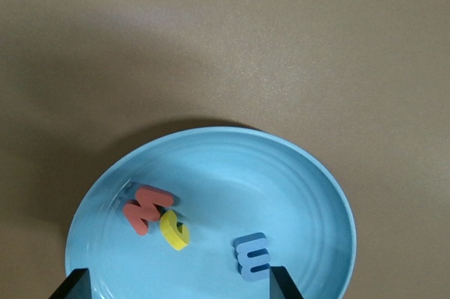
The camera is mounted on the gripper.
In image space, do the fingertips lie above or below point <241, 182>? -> Below.
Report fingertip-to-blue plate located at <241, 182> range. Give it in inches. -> ~2.9 inches.
